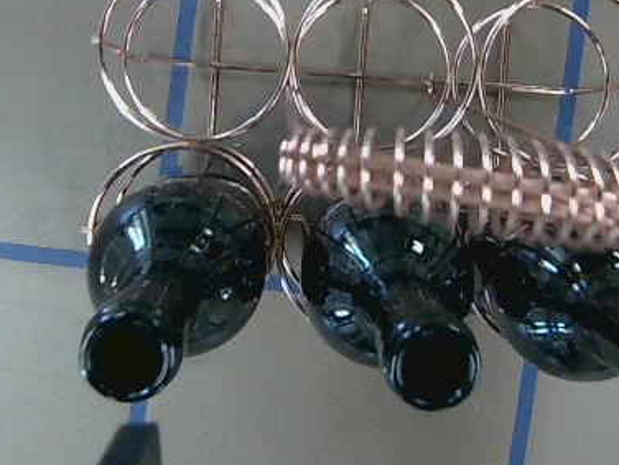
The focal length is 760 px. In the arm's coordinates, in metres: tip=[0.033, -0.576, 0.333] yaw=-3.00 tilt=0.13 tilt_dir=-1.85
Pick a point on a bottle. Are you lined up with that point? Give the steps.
Bottle: pixel (180, 253)
Where the gripper would land: (347, 317)
Error right in the picture ≈ -0.060 m
Error up in the picture ≈ 0.028 m
Picture right, in the arm's axes = (cos(yaw), sin(yaw)) = (cos(-3.00), sin(-3.00)) = (-0.990, -0.141)
Picture up, in the arm's axes = (-sin(yaw), cos(yaw)) = (0.141, -0.990)
Move = error right × picture right + error up × picture up = -0.060 × (-0.990, -0.141) + 0.028 × (0.141, -0.990) = (0.063, -0.019) m
New position = tip + move = (0.033, -0.576) + (0.063, -0.019) = (0.096, -0.595) m
Distance to move = √(0.063² + (-0.019)²) = 0.066 m
Lined up (within 0.02 m)? 0.066 ≥ 0.02, so no
